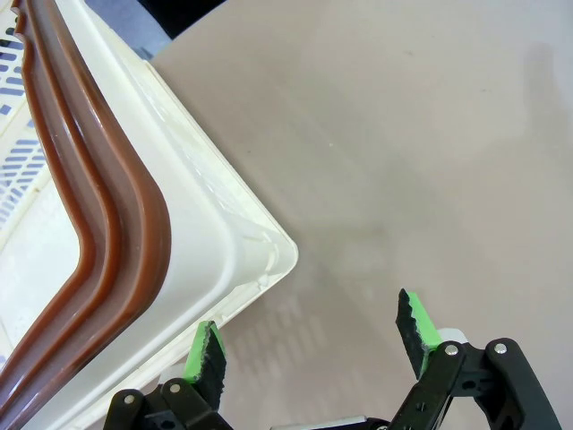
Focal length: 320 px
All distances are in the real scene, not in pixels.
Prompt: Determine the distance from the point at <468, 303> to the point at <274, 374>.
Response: 166 mm

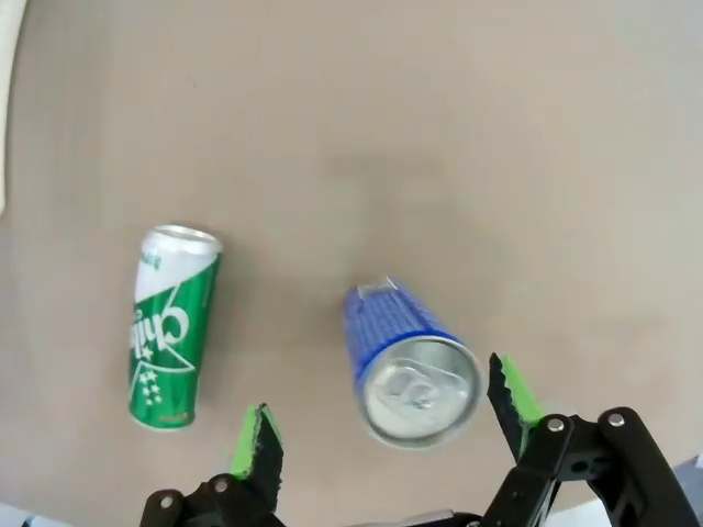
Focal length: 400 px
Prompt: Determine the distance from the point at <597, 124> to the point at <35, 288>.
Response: 483 mm

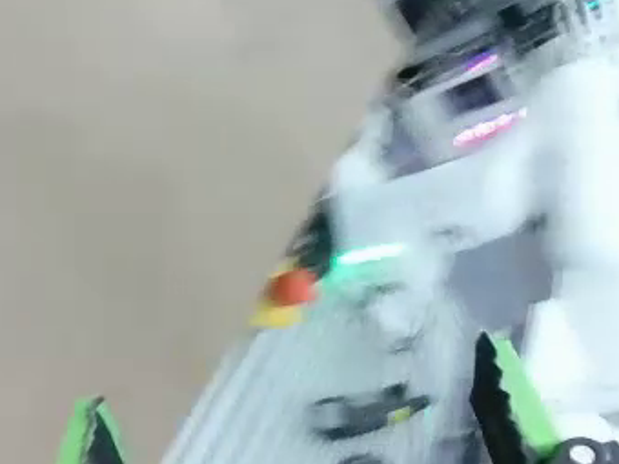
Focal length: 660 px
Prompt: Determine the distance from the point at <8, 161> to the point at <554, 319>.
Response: 1090 mm

